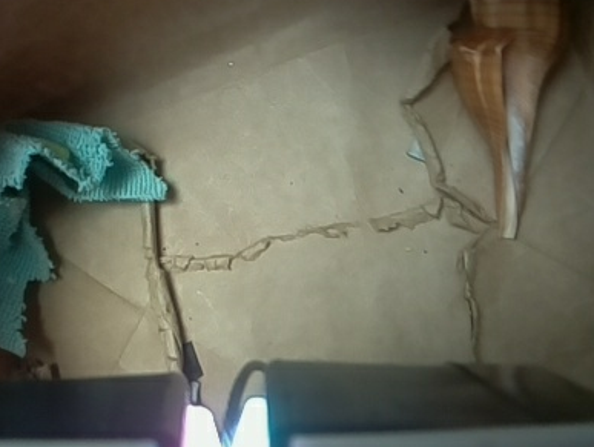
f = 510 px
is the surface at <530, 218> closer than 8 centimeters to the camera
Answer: nope
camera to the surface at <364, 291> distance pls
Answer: 18.0 centimeters
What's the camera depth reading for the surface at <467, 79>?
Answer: 15.2 centimeters
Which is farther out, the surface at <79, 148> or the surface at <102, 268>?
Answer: the surface at <102, 268>
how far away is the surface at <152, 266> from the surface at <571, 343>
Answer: 14.2 centimeters
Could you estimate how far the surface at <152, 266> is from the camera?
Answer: 18.5 centimeters
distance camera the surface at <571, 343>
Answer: 16.9 centimeters
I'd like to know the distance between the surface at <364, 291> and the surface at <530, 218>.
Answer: 5.7 centimeters
